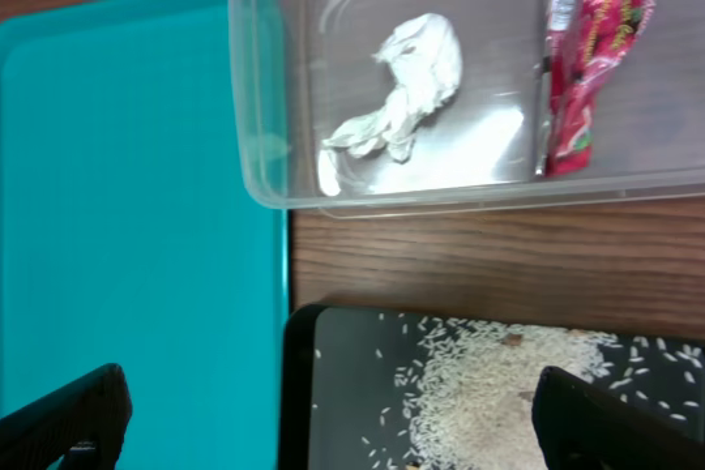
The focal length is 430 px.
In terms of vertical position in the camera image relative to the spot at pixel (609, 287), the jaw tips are further down.
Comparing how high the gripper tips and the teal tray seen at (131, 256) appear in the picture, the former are lower.
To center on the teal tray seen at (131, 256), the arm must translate left.
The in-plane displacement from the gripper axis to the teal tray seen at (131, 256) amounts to 17.1 centimetres to the left and 9.6 centimetres down.
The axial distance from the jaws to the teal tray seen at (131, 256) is 24.7 centimetres.
